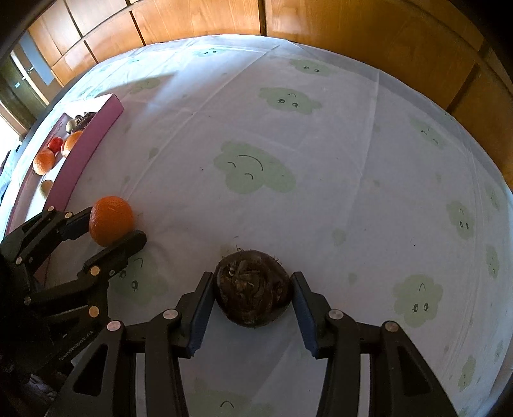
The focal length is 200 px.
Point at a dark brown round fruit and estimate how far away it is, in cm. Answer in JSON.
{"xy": [252, 285], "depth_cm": 9.8}
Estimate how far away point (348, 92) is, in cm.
17.6
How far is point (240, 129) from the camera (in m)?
0.162
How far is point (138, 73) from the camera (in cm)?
22.8
